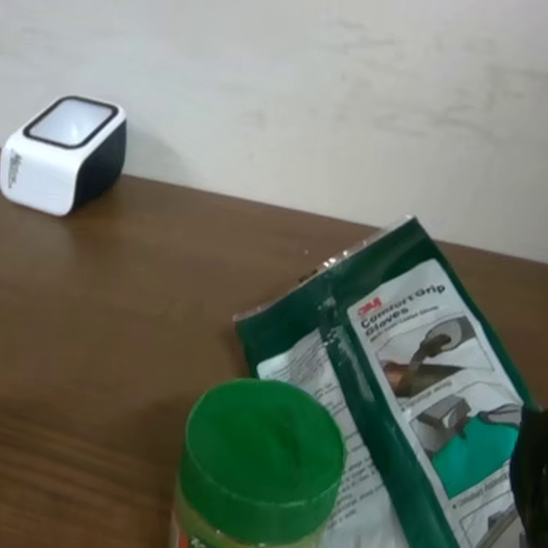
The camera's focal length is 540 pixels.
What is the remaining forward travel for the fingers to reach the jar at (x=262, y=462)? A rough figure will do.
8 centimetres.
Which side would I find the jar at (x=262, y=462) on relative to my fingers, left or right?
Right.
